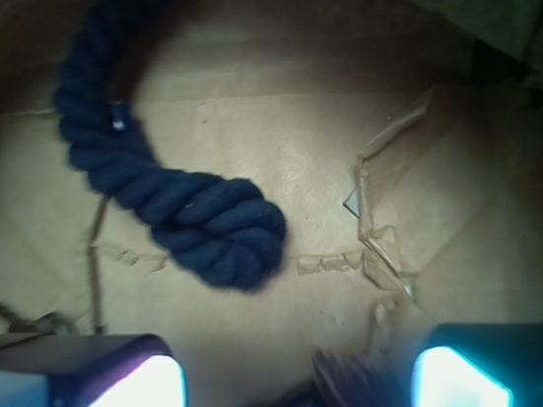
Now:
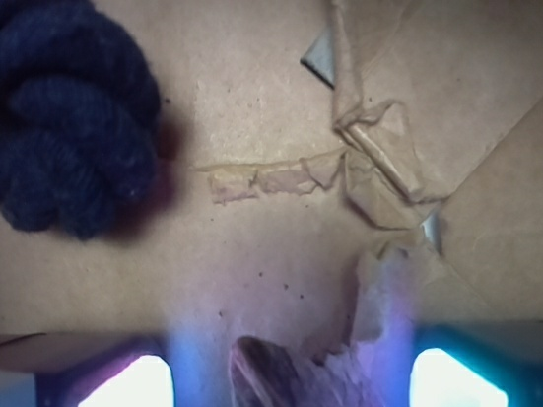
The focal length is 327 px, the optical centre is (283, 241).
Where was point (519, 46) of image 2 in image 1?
[456, 194]
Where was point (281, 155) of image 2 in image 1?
[332, 251]
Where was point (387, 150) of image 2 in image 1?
[386, 250]
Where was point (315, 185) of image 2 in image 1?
[350, 267]
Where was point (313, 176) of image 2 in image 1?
[349, 263]
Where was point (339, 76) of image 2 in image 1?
[362, 215]
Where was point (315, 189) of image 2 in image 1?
[350, 269]
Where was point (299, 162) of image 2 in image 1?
[341, 255]
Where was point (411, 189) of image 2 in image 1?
[398, 271]
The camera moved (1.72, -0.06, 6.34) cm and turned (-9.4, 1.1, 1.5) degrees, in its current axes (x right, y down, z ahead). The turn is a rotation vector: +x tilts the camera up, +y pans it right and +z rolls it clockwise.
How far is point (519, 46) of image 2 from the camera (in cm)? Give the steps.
Match in image 1: (456, 194)
Lens distortion: too large to triangulate
Depth ≈ 6.3 cm
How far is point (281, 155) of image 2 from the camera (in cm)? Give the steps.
Match in image 1: (332, 251)
Lens distortion: small
Corrected for the turn = (332, 251) rotated by (9.4, -1.1, -1.5) degrees = (326, 196)
Shift in x = 326 − 281 = 45 px
Pixels from centre = 326 − 283 = 43 px
Depth = (focal length × move right − pixels from centre × move ahead) / shift = (327 × 1.72 − 43 × 6.34) / 45 = (562.44 − 272.62) / 45 = 289.82 / 45 = 6.4 cm
